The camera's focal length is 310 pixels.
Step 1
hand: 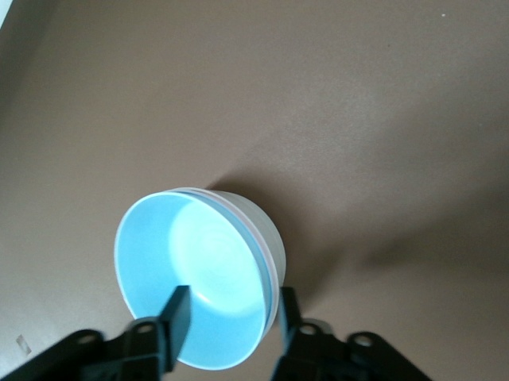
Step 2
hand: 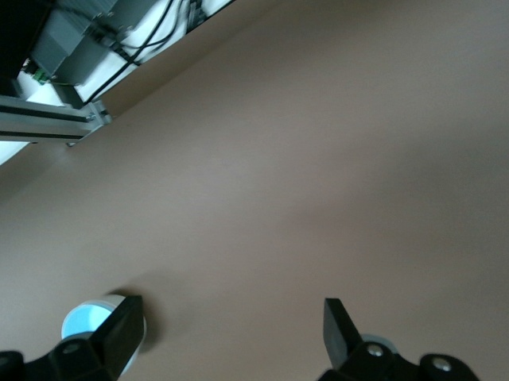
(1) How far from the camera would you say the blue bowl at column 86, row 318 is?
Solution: 0.473 m
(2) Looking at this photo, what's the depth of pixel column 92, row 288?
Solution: 0.518 m
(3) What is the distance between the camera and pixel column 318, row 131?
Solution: 0.417 m
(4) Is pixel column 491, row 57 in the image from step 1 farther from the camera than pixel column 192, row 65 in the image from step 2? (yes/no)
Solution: no
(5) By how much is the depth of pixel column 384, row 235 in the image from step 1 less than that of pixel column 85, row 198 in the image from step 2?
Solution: 0.302 m
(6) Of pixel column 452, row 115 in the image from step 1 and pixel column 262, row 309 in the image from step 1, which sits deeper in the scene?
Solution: pixel column 262, row 309 in the image from step 1
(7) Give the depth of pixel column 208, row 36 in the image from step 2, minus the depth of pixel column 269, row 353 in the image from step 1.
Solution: 0.177 m
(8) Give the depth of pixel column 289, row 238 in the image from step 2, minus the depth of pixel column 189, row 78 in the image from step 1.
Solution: 0.206 m
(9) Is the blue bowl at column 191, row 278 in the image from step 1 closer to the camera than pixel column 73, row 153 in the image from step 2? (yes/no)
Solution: yes
